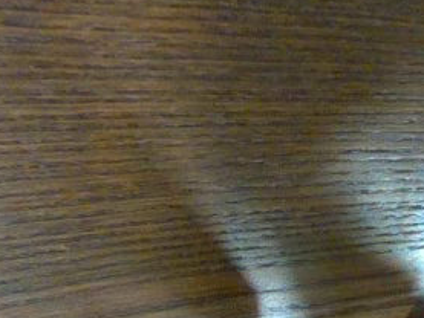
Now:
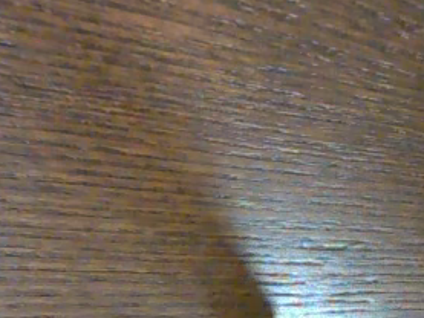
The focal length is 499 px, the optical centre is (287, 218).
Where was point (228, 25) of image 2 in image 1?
out of view
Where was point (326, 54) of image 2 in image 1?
out of view
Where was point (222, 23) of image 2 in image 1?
out of view
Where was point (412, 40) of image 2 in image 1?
out of view
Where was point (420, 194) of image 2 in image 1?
out of view
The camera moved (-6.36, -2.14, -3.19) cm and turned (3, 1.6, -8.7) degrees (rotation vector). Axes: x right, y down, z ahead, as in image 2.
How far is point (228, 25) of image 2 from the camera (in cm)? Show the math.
Same point in image 1: out of view, so can't triangulate
Depth ≈ 7.3 cm
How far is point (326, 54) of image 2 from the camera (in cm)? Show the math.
Same point in image 1: out of view, so can't triangulate
Depth ≈ 8.0 cm
